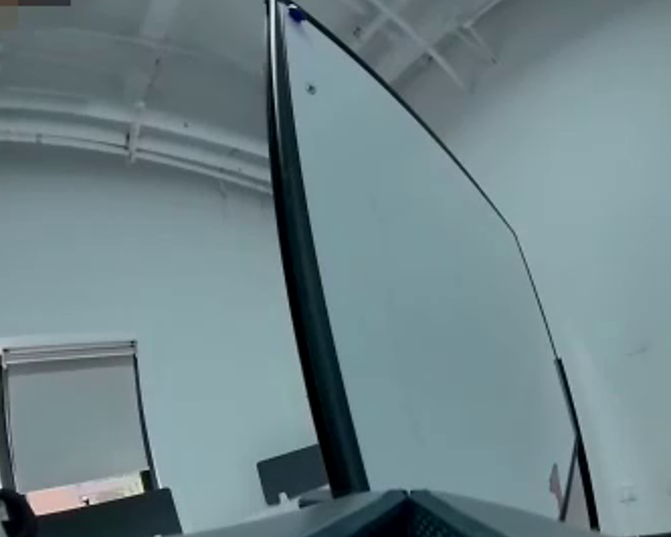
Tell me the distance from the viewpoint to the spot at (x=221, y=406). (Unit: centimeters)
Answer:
Estimated at 158.7 centimeters.
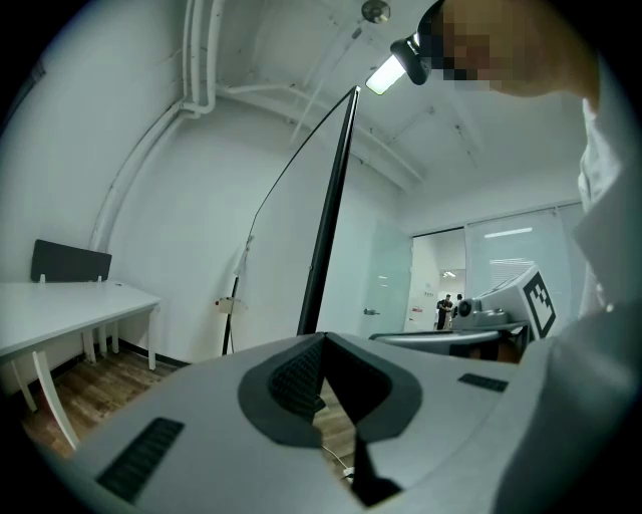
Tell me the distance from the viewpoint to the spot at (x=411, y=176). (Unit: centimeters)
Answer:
Estimated at 240.7 centimeters.
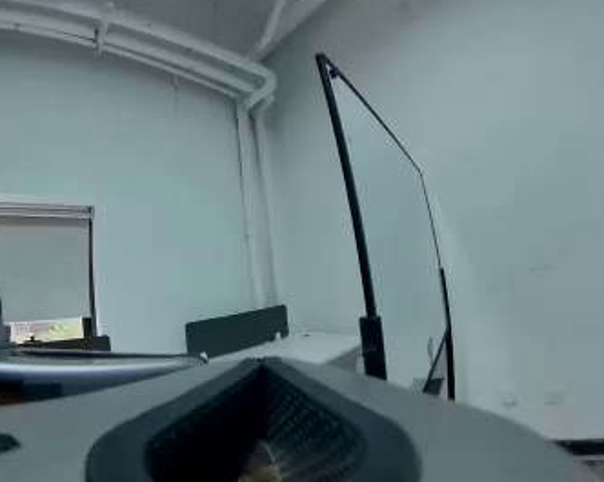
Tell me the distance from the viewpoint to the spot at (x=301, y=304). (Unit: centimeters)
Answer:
Estimated at 230.3 centimeters.
